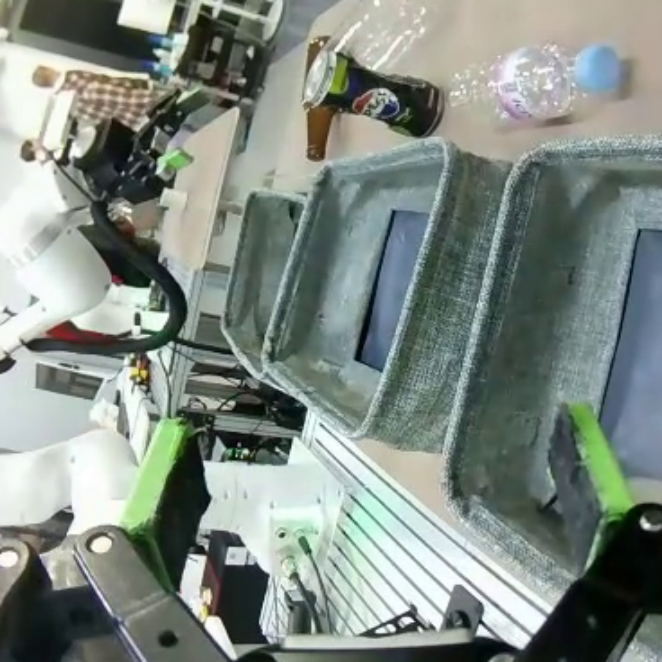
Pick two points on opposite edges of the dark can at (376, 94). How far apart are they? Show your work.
Actual size: about 14.1 cm
Endpoints: (308, 75), (442, 113)
Apparent size = sqrt((442 - 308)^2 + (113 - 75)^2) = 139 px
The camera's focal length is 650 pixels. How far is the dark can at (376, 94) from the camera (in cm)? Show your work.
Depth = focal length * actual size / apparent size = 650 * 14.1 / 139 = 65.9 cm
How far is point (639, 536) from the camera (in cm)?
9.5
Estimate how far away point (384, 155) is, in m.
0.55
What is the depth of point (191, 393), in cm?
249.1
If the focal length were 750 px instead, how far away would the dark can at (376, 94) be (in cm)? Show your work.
Depth = focal length * actual size / apparent size = 750 * 14.1 / 139 = 76.1 cm
